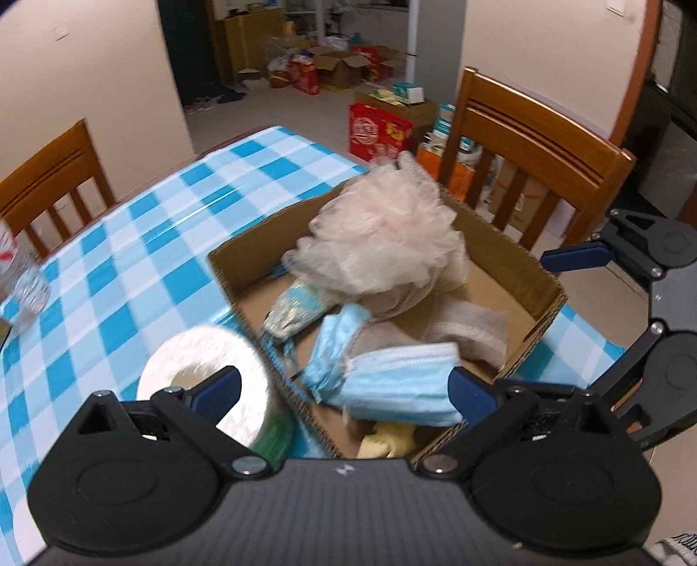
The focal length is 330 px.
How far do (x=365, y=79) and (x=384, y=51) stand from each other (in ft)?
1.542

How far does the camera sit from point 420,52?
1.610 metres

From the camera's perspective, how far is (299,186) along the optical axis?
0.461 metres

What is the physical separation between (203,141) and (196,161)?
197.1cm

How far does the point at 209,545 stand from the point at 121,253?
48.5 cm

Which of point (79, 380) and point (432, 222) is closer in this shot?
point (432, 222)

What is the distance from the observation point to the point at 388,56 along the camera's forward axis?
2.762 meters

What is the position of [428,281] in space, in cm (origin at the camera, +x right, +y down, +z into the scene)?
(7.0, -1.0, 27.0)

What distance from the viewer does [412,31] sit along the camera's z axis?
4.999 feet

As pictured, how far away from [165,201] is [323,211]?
342 mm

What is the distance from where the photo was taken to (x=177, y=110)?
154.9 centimetres

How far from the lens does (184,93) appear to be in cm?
271.2

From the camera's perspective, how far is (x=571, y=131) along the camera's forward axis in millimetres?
422

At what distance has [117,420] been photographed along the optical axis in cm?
6.6

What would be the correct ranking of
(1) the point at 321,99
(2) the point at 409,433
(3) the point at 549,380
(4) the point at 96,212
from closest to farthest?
1. (2) the point at 409,433
2. (3) the point at 549,380
3. (4) the point at 96,212
4. (1) the point at 321,99

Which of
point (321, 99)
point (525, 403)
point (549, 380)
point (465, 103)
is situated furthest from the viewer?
point (321, 99)

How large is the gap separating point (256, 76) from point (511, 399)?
12.396 ft

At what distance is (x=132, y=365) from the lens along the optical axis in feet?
0.965

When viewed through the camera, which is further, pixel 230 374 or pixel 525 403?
pixel 230 374

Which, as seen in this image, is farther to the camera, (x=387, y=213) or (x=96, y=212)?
(x=96, y=212)

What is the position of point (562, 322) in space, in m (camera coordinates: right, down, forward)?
(0.253, 0.035, 0.318)

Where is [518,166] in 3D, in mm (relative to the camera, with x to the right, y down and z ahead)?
(341, -249, 544)

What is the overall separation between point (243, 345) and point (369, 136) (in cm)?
172.2
